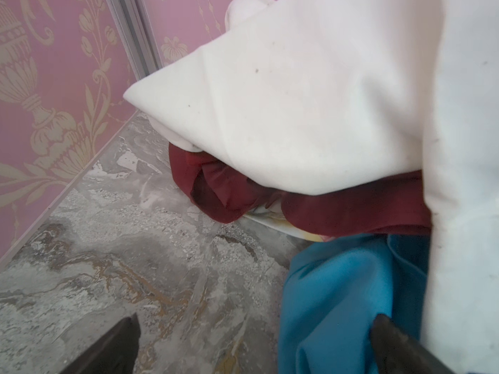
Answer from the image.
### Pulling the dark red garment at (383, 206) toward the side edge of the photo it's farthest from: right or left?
Left.

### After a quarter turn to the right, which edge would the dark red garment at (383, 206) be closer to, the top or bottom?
Bottom.

